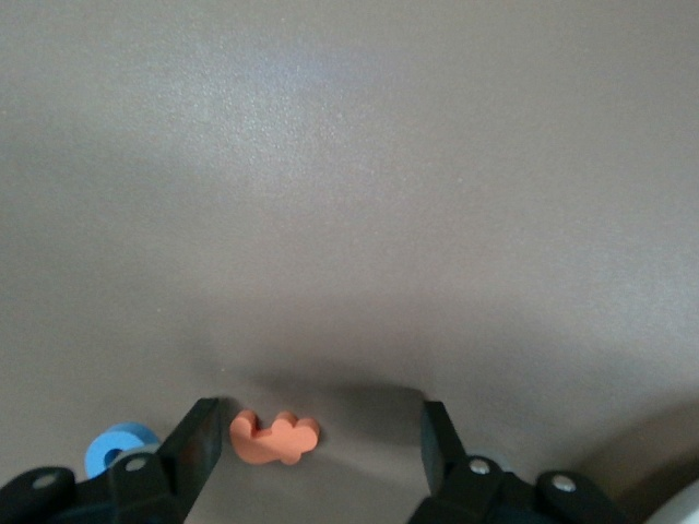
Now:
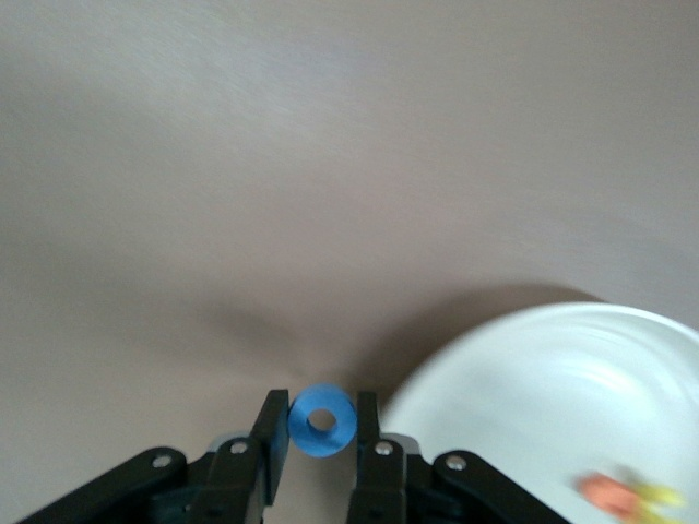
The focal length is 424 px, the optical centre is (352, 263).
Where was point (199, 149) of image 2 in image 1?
[315, 245]
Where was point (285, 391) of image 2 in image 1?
on the gripper
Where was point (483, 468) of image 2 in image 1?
on the gripper
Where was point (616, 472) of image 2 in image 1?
out of view
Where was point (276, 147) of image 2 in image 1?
[412, 237]
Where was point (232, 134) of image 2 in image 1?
[355, 225]
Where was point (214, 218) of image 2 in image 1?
[337, 331]
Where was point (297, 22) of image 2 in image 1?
[430, 83]
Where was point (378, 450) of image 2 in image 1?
on the gripper
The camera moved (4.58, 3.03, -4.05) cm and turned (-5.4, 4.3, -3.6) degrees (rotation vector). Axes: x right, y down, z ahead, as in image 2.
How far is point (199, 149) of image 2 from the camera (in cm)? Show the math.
In image 1: (315, 245)
Lens distortion: small
Without the rotation = (315, 245) rotated by (5.4, -4.3, 3.6) degrees = (285, 201)
Disparity in x = 285 - 199 = 86 px
Pixels from centre = 285 - 352 = -67 px
Depth = (focal length * move right - pixels from centre * move ahead) / disparity = (424 * 4.58 - (-67) * (-4.05)) / 86 = (1941.92 - 271.35) / 86 = 1670.57 / 86 = 19.4 cm
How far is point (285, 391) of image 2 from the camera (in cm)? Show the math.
In image 1: it moves with the camera, so can't triangulate
Depth: about 15.7 cm
